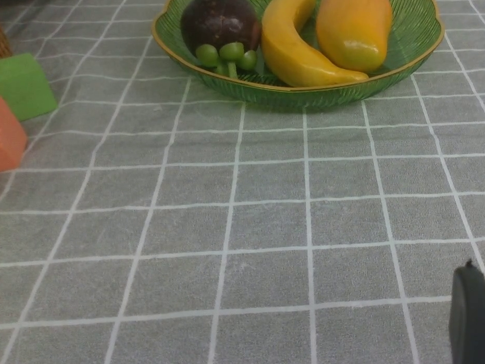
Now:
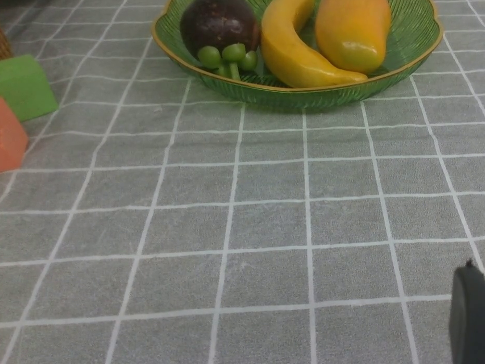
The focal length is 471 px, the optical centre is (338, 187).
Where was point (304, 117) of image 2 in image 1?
[304, 117]
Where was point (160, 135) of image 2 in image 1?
[159, 134]
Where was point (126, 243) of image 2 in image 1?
[125, 244]
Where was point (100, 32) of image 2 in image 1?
[100, 30]
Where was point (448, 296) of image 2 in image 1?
[449, 298]
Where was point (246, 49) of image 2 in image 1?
[244, 48]
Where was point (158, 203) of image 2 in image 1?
[157, 203]
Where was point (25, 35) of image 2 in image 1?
[24, 34]
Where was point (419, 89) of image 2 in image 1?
[420, 89]
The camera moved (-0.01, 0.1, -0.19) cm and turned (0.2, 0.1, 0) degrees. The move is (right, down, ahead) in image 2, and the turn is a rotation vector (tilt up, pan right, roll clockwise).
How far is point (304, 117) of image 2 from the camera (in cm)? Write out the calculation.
Match in image 1: (304, 117)
Lens distortion: small
With the camera's turn undone = (304, 117) rotated by (-0.2, -0.1, 0) degrees = (303, 119)
Shift in y = 119 − 117 = 2 px, too small to triangulate
Depth ≈ 36.6 cm
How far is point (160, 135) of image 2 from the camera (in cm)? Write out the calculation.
Match in image 1: (159, 134)
Lens distortion: small
With the camera's turn undone = (159, 134) rotated by (-0.2, -0.1, 0) degrees = (158, 136)
Shift in x = 158 − 160 = -2 px, too small to triangulate
Depth ≈ 34.6 cm
